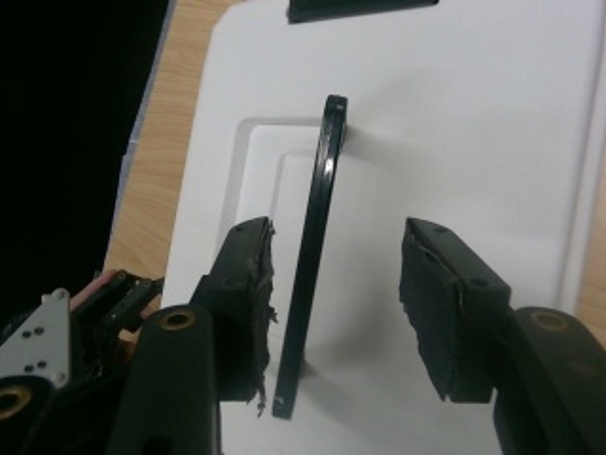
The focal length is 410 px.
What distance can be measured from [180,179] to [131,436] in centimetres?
40.7

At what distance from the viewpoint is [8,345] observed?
24.0 centimetres

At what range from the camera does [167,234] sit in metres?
0.437

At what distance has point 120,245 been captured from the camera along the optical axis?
480mm

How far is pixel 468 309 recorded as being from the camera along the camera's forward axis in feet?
0.242

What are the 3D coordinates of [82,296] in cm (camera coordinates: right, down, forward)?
(-16.6, 5.2, 30.7)

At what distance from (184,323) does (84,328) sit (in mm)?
266

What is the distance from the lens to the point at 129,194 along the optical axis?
1.565ft

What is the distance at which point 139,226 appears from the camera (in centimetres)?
46.4

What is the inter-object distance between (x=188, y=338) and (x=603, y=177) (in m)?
0.263

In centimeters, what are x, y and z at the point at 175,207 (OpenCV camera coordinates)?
(-13.5, -2.1, 43.4)

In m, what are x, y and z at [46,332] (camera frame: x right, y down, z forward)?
(-0.156, 0.064, 0.249)

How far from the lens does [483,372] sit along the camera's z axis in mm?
77

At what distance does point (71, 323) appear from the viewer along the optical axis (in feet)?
0.861

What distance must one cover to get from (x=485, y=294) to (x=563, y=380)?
0.064ft

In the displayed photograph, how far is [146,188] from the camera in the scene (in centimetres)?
46.2
